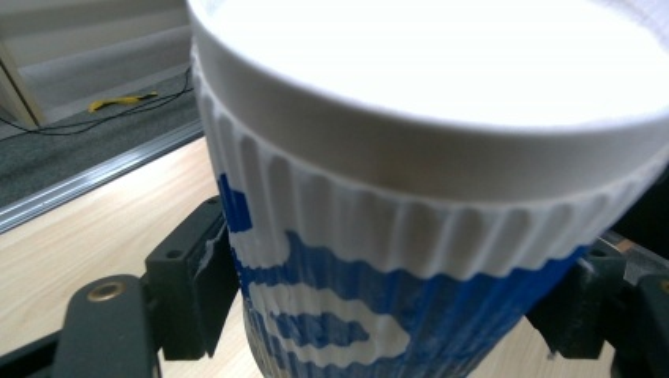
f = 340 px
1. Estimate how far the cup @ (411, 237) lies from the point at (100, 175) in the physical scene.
1.45 meters
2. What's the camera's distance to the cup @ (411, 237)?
0.05 meters
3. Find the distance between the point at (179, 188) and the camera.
0.45 meters
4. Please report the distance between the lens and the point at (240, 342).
0.34 meters
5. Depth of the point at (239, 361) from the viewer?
0.33 meters
